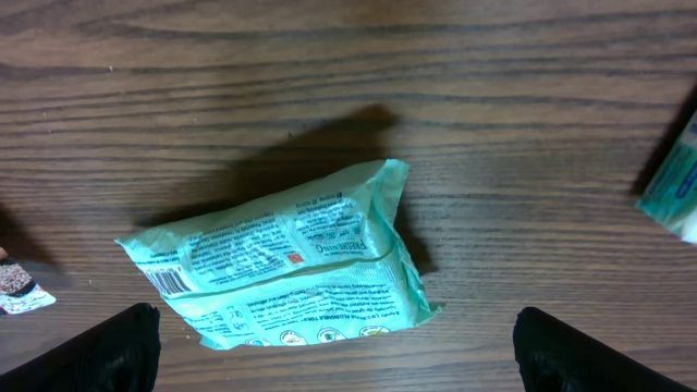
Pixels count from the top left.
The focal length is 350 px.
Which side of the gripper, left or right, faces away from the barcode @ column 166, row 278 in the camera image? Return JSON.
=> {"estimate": "right"}
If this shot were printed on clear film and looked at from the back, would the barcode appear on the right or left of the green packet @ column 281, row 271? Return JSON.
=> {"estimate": "right"}
